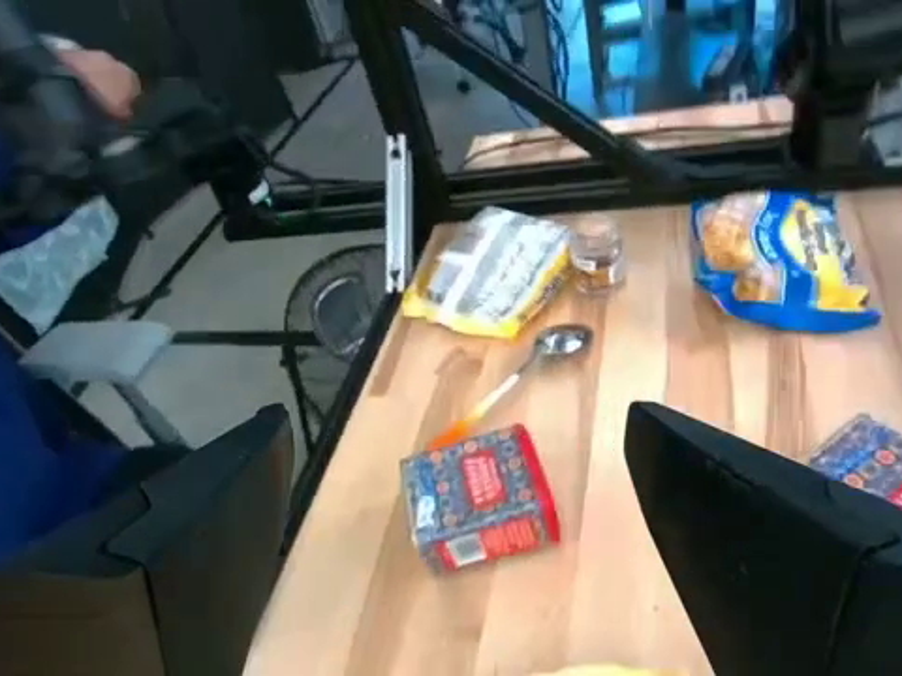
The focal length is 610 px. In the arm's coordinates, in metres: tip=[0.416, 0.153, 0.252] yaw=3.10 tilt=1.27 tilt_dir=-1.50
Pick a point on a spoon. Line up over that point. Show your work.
Spoon: at (562, 340)
Where the gripper would land: below the picture
Error right in the picture ~ 0.024 m
Error up in the picture ~ 0.285 m
Picture right, in the arm's axes = (cos(yaw), sin(yaw)) = (cos(3.10), sin(3.10)) = (-0.999, 0.042)
Picture up, in the arm's axes = (-sin(yaw), cos(yaw)) = (-0.042, -0.999)
Move = error right * picture right + error up * picture up = 0.024 * (-0.999, 0.042) + 0.285 * (-0.042, -0.999) = (-0.036, -0.284) m
New position = tip + move = (0.416, 0.153) + (-0.036, -0.284) = (0.380, -0.131) m
Length of the move = sqrt((-0.036)**2 + (-0.284)**2) = 0.286 m
Lined up already (within 0.02 m)? 0.286 >= 0.02, so no
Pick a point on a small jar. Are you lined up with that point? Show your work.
Small jar: at (596, 245)
Where the gripper would land: below the picture
Error right in the picture ~ 0.069 m
Error up in the picture ~ 0.342 m
Picture right, in the arm's axes = (cos(yaw), sin(yaw)) = (cos(3.10), sin(3.10)) = (-0.999, 0.042)
Picture up, in the arm's axes = (-sin(yaw), cos(yaw)) = (-0.042, -0.999)
Move = error right * picture right + error up * picture up = 0.069 * (-0.999, 0.042) + 0.342 * (-0.042, -0.999) = (-0.083, -0.339) m
New position = tip + move = (0.416, 0.153) + (-0.083, -0.339) = (0.333, -0.186) m
Length of the move = sqrt((-0.083)**2 + (-0.339)**2) = 0.349 m
Lined up (within 0.02 m)? 0.349 >= 0.02, so no
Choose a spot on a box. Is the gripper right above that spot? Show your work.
Box: at (476, 485)
Where the gripper would land: below the picture
Error right in the picture ~ -0.046 m
Error up in the picture ~ 0.148 m
Picture right, in the arm's axes = (cos(yaw), sin(yaw)) = (cos(3.10), sin(3.10)) = (-0.999, 0.042)
Picture up, in the arm's axes = (-sin(yaw), cos(yaw)) = (-0.042, -0.999)
Move = error right * picture right + error up * picture up = -0.046 * (-0.999, 0.042) + 0.148 * (-0.042, -0.999) = (0.040, -0.150) m
New position = tip + move = (0.416, 0.153) + (0.040, -0.150) = (0.456, 0.003) m
Length of the move = sqrt(0.040**2 + (-0.150)**2) = 0.155 m
Lined up (within 0.02 m)? 0.155 >= 0.02, so no
